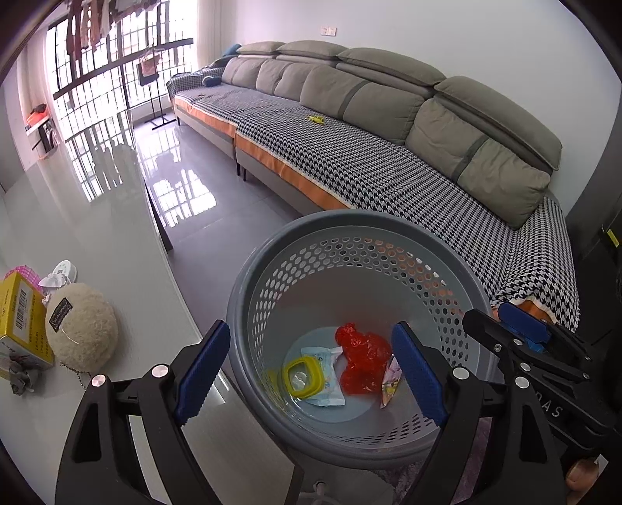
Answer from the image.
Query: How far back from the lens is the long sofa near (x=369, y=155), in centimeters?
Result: 91.4 cm
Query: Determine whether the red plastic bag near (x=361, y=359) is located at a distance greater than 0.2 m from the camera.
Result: Yes
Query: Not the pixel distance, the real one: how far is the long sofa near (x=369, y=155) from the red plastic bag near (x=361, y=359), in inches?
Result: 33.3 in
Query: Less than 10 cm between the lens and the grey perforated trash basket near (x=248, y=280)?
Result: No
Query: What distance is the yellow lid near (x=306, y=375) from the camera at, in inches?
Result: 14.0 in
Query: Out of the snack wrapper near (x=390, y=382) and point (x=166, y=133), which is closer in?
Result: The snack wrapper near (x=390, y=382)
